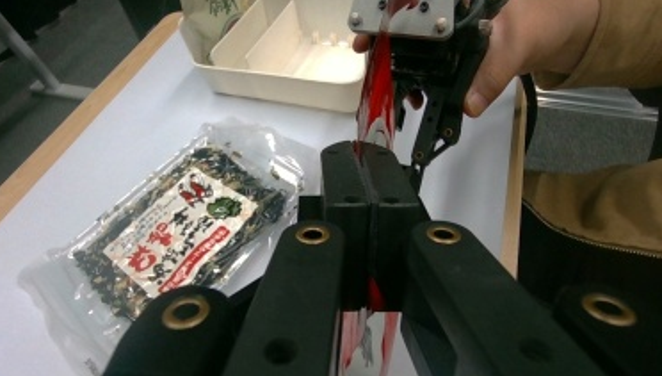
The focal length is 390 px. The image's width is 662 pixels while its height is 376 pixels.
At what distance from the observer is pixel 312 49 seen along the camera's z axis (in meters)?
0.527

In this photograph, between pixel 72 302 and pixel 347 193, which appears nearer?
pixel 347 193

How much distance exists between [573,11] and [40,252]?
0.509 meters

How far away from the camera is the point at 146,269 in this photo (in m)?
0.338

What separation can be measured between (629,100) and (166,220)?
4.925ft

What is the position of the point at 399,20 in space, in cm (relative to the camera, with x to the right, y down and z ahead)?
(3.6, -8.7, 20.3)

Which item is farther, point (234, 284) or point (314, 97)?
point (314, 97)

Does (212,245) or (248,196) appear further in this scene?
(248,196)

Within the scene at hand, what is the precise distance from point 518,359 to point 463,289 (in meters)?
0.014

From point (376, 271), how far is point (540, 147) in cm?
130.9

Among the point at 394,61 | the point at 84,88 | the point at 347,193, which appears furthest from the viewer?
the point at 84,88

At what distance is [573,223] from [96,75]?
6.619 ft

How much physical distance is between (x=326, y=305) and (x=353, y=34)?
19.50 inches

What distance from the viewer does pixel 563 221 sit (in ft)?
1.274

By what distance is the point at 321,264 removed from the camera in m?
0.071

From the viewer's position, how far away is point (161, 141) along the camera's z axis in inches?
18.07

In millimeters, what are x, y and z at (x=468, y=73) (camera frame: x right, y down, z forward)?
(82, -68, 232)

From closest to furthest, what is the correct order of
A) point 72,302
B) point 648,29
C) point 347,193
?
point 347,193 → point 648,29 → point 72,302

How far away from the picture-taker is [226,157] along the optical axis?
409 millimetres

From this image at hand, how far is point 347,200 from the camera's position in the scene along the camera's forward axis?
3.63 inches

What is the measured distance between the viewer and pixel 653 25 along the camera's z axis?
27.7 cm

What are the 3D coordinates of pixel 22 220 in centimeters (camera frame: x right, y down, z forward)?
(-33.5, 3.5, 41.3)

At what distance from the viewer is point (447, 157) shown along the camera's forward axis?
1.288ft
